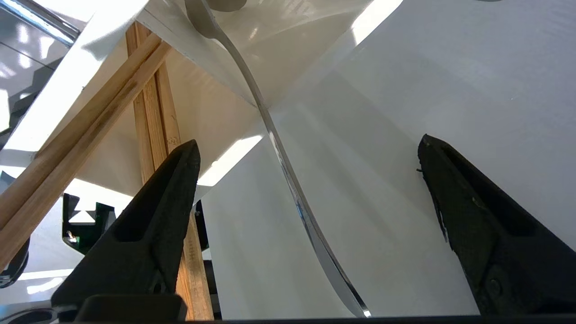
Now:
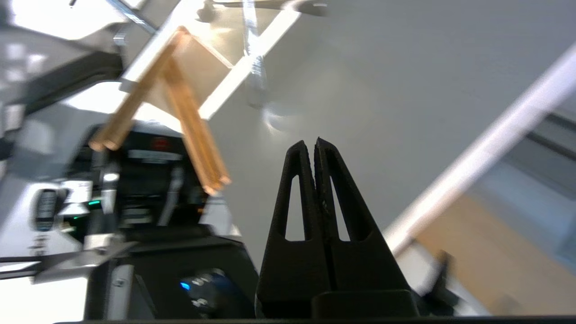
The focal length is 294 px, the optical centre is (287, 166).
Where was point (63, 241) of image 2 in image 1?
[70, 253]
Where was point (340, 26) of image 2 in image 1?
[485, 21]
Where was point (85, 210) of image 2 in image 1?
[95, 219]
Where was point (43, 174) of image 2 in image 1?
hidden
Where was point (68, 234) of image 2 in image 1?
[75, 245]
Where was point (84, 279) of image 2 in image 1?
out of view
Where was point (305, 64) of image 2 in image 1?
[396, 98]
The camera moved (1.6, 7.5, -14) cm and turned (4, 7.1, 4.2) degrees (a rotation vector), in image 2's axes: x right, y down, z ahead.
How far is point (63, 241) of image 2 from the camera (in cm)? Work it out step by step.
In image 1: (70, 253)
Lens distortion: small
With the camera's turn undone = (70, 253) rotated by (-4, -7.1, -4.2) degrees = (10, 306)
Disparity in y = 306 - 241 = 65 px
Pixels from centre = 306 - 166 = 140 px
Depth = (focal length * move down - pixels from centre * move ahead) / disparity = (294 * 7.5 - 140 * (-14)) / 65 = (2205 - (-1960)) / 65 = 4165 / 65 = 64.1 cm
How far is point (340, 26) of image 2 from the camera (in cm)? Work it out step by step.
In image 1: (485, 21)
Lens distortion: small
With the camera's turn undone = (485, 21) rotated by (-4, -7.1, -4.2) degrees = (422, 43)
Disparity in x = 422 - 340 = 82 px
Pixels from centre = 422 - 287 = 135 px
Depth = (focal length * move right - pixels from centre * move ahead) / disparity = (294 * 1.6 - 135 * (-14)) / 82 = (470.4 - (-1890)) / 82 = 2360.4 / 82 = 28.8 cm
